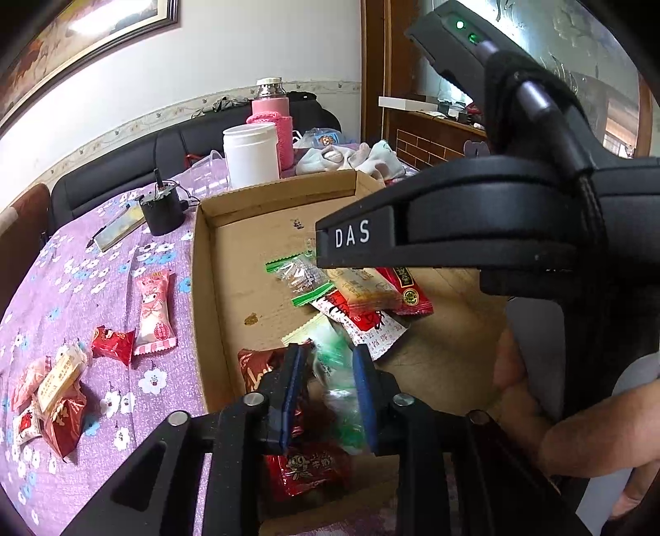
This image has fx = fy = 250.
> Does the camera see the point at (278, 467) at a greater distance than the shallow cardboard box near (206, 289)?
no
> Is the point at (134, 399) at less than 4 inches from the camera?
no
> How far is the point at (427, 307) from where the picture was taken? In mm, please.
184 millimetres
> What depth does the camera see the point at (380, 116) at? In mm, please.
1318 millimetres
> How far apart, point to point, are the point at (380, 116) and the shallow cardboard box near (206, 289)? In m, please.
1.61 metres
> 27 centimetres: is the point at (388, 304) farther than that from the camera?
no
